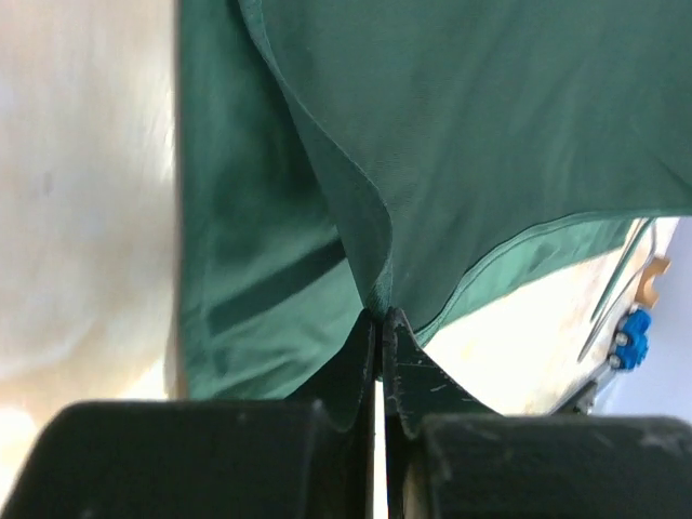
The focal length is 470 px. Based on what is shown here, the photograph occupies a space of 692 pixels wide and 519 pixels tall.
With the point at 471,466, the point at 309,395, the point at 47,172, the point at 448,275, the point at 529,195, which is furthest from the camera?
the point at 529,195

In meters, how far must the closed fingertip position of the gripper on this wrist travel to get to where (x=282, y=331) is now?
0.05

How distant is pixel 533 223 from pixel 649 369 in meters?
0.70

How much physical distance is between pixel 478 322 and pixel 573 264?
14.3 cm

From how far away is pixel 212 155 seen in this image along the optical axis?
5.32 inches

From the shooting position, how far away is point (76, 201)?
11.6cm

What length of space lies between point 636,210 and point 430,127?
213 millimetres

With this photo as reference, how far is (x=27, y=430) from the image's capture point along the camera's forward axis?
0.13 m

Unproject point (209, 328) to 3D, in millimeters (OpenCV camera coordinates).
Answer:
(-45, 23, 157)

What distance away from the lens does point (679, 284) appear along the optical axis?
27.92 inches

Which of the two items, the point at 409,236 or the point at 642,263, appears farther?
the point at 642,263

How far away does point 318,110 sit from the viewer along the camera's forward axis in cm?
15.6

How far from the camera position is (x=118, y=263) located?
0.13 m

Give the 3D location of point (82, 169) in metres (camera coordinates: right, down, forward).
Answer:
(-0.062, -0.021, 0.115)

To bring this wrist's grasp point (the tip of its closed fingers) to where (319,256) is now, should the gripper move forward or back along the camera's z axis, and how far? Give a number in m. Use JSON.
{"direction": "forward", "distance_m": 0.028}

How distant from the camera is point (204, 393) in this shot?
0.17 m

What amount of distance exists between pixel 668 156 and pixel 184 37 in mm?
357

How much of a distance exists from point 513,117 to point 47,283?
206 millimetres

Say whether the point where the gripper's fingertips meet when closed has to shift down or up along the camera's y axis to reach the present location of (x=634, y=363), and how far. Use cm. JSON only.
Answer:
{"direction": "down", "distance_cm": 13.2}

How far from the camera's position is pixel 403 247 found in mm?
197

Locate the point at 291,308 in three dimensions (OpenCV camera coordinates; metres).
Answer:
(-0.020, 0.019, 0.178)

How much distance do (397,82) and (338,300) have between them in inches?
3.47

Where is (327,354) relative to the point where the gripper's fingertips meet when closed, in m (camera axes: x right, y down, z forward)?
(-0.019, 0.021, 0.054)

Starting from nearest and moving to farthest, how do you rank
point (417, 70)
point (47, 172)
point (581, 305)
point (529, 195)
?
point (47, 172), point (417, 70), point (529, 195), point (581, 305)

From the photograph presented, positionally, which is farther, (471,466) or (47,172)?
(47,172)

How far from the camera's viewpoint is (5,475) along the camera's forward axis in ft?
0.43
